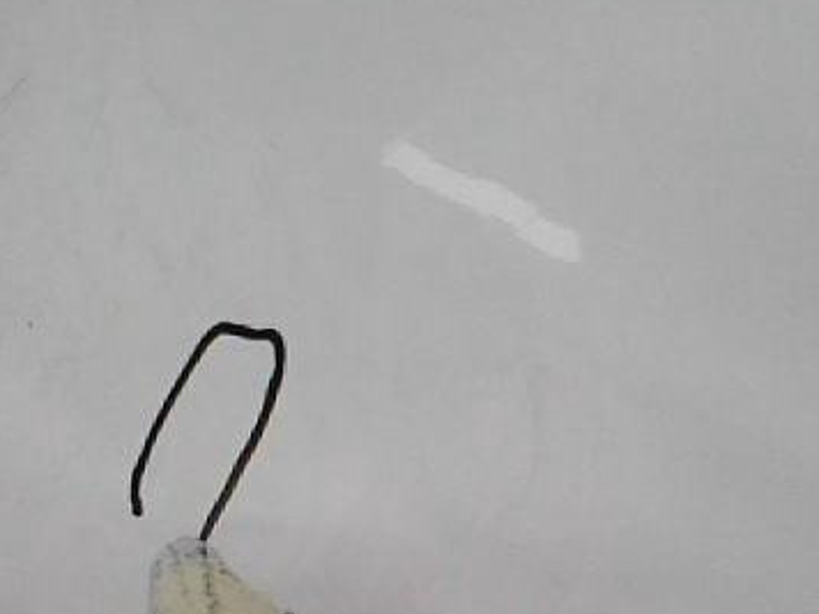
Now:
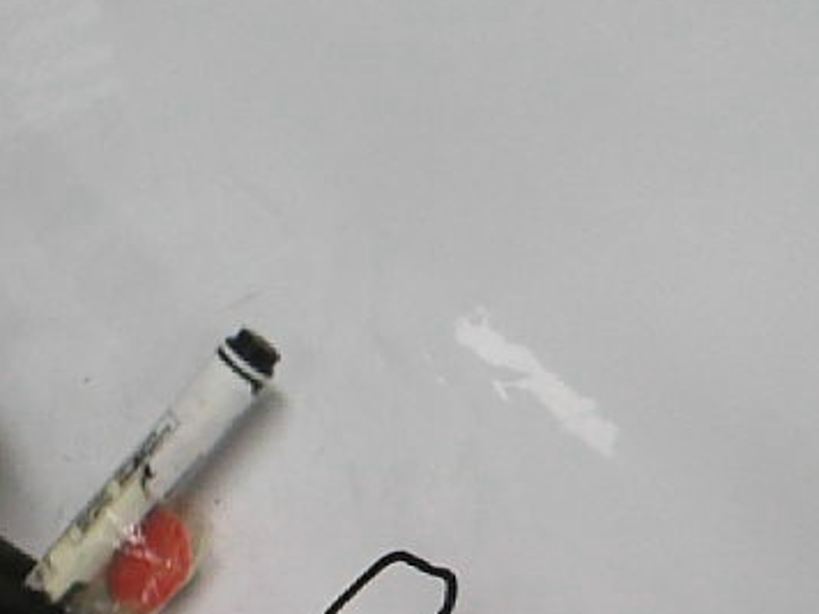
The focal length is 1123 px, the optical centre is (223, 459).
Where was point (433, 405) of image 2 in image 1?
[223, 147]
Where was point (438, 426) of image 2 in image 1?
[232, 169]
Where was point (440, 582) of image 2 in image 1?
[267, 346]
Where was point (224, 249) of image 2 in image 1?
out of view
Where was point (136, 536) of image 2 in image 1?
moved
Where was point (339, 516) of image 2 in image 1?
[152, 303]
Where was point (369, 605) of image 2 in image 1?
[202, 391]
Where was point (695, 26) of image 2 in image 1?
out of view
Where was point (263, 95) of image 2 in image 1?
out of view
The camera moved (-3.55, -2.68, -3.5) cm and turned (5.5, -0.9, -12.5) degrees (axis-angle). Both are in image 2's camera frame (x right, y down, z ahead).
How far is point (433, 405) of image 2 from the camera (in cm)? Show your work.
Match in image 1: (223, 147)
Lens distortion: small
With the camera's turn undone = (223, 147) rotated by (-5.5, 0.9, 12.5) degrees = (295, 269)
Disparity in x = 295 − 433 = -138 px
Pixels from centre = 295 − 223 = 72 px
Depth = (focal length × move right − pixels from centre × move ahead) ÷ disparity = (1123 × (-3.55) − 72 × (-3.5)) ÷ (-138) = (-3986.65 − (-252)) ÷ (-138) = -3734.65 ÷ (-138) = 27.1 cm
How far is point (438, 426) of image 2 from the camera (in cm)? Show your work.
Match in image 1: (232, 169)
Lens distortion: small
With the camera's turn undone = (232, 169) rotated by (-5.5, 0.9, 12.5) degrees = (299, 291)
Disparity in x = 299 − 438 = -139 px
Pixels from centre = 299 − 223 = 76 px
Depth = (focal length × move right − pixels from centre × move ahead) ÷ disparity = (1123 × (-3.55) − 76 × (-3.5)) ÷ (-139) = (-3986.65 − (-266)) ÷ (-139) = -3720.65 ÷ (-139) = 26.8 cm
